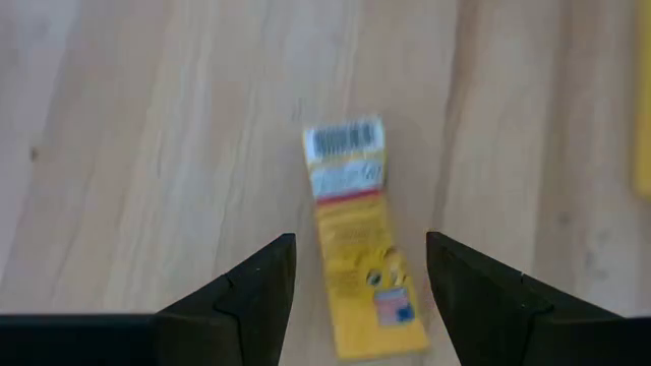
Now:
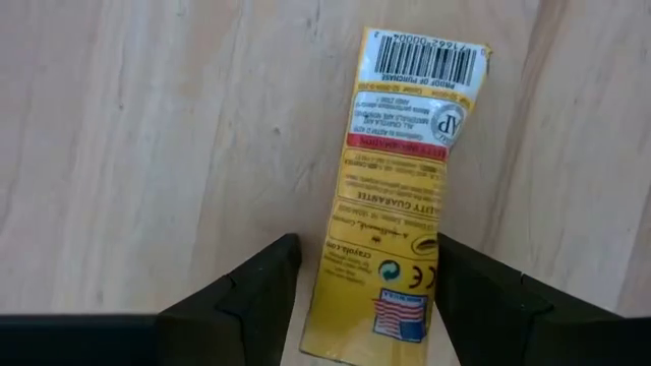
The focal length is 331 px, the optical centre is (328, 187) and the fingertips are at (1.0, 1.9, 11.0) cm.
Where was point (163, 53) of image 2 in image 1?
[190, 141]
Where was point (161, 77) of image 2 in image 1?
[188, 156]
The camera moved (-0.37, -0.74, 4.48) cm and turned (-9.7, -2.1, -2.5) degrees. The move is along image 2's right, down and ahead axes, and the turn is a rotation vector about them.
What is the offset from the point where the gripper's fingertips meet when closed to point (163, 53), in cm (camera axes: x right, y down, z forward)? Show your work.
Same point in image 1: (190, 141)
Lens distortion: small
Without the rotation = (190, 141) rotated by (9.7, 2.1, 2.5) degrees = (202, 77)
Shift in x = 202 - 163 = 39 px
Pixels from centre = 202 - 328 = -126 px
Depth = (focal length * move right - pixels from centre * move ahead) / shift = (331 * (-0.37) - (-126) * 4.48) / 39 = (-122.47 - (-564.48)) / 39 = 442.01 / 39 = 11.3 cm
Right of the camera = (x - centre x) * depth / focal length = (163 - 328) * 11.3 / 331 = -5.6 cm
Down from the camera = (y - centre y) * depth / focal length = (53 - 187) * 11.3 / 331 = -4.6 cm
Offset = (right, down, depth) - fingertips = (-5.6, -4.6, 11.3) - (1.0, 1.9, 11.0) = (-6.6, -6.5, 0.3) cm
Between the fingers? no
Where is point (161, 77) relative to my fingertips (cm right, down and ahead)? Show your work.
Same point in image 1: (188, 156)
Lens distortion: small
Without the rotation = (188, 156) rotated by (9.7, 2.1, 2.5) degrees = (201, 93)
Shift in x = 201 - 161 = 40 px
Pixels from centre = 201 - 328 = -127 px
Depth = (focal length * move right - pixels from centre * move ahead) / shift = (331 * (-0.37) - (-127) * 4.48) / 40 = (-122.47 - (-568.96)) / 40 = 446.49 / 40 = 11.2 cm
Right of the camera = (x - centre x) * depth / focal length = (161 - 328) * 11.2 / 331 = -5.7 cm
Down from the camera = (y - centre y) * depth / focal length = (77 - 187) * 11.2 / 331 = -3.7 cm
Offset = (right, down, depth) - fingertips = (-5.7, -3.7, 11.2) - (1.0, 1.9, 11.0) = (-6.7, -5.6, 0.2) cm
Between the fingers? no
